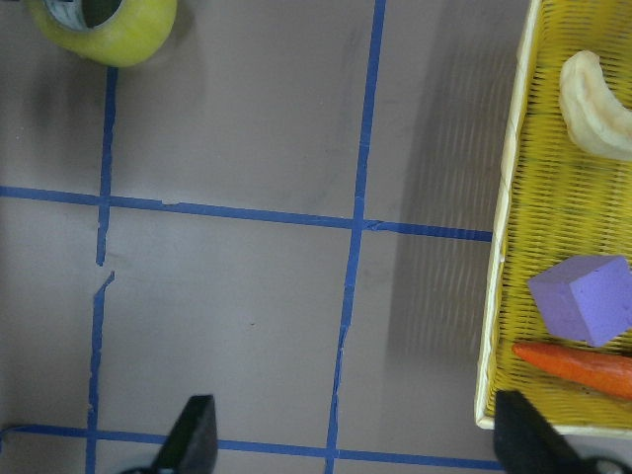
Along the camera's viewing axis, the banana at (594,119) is 392 mm out.
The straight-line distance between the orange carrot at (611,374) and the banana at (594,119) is 237 mm.
